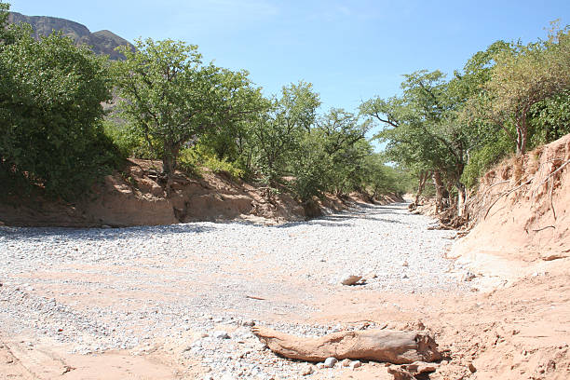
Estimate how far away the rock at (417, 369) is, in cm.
399.4
